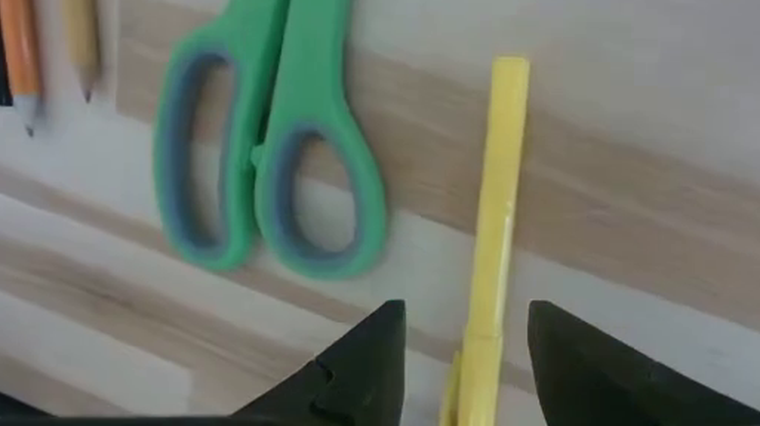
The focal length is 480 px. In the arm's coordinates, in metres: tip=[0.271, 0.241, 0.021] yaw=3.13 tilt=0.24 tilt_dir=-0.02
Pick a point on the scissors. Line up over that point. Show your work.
Scissors: pixel (267, 144)
Spot straight below the gripper: (485, 265)
Error right in the image: about -0.062 m
Error up in the image: about 0.031 m
Image right, in the arm's axes = (cos(yaw), sin(yaw)) = (cos(3.13), sin(3.13)) = (-1.000, 0.012)
Image up, in the arm's axes = (-sin(yaw), cos(yaw)) = (-0.012, -1.000)
Move = error right * image right + error up * image up = -0.062 * (-1.000, 0.012) + 0.031 * (-0.012, -1.000) = (0.062, -0.032) m
Goal = tip + move = (0.271, 0.241) + (0.062, -0.032) = (0.333, 0.209) m
Distance to move = sqrt(0.062^2 + (-0.032)^2) = 0.070 m
Lined up to begin with (within 0.02 m)? 0.070 >= 0.02, so no
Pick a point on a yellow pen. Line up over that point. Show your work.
Yellow pen: pixel (494, 234)
Spot straight below the gripper: (485, 265)
Error right in the image: about 0.002 m
Error up in the image: about 0.009 m
Image right, in the arm's axes = (cos(yaw), sin(yaw)) = (cos(3.13), sin(3.13)) = (-1.000, 0.012)
Image up, in the arm's axes = (-sin(yaw), cos(yaw)) = (-0.012, -1.000)
Move = error right * image right + error up * image up = 0.002 * (-1.000, 0.012) + 0.009 * (-0.012, -1.000) = (-0.002, -0.009) m
Goal = tip + move = (0.271, 0.241) + (-0.002, -0.009) = (0.269, 0.232) m
Distance to move = sqrt((-0.002)^2 + (-0.009)^2) = 0.009 m
Lined up to begin with (within 0.02 m)? 0.009 < 0.02, so yes
